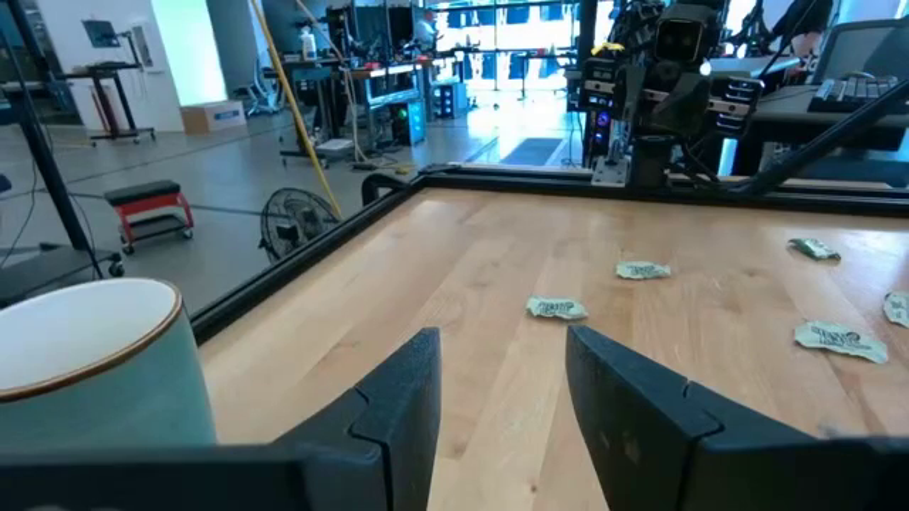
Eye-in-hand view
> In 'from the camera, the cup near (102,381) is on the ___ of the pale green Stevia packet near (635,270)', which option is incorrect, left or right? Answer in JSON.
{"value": "right"}
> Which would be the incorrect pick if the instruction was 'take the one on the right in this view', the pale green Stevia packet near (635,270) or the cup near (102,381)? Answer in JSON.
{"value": "the cup"}
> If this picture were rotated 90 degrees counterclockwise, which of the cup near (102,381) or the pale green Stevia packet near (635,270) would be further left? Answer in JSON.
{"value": "the pale green Stevia packet"}
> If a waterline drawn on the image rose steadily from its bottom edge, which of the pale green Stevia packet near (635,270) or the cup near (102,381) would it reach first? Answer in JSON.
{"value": "the cup"}
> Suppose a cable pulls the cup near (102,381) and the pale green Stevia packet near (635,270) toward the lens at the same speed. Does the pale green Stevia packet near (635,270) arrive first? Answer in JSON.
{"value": "no"}
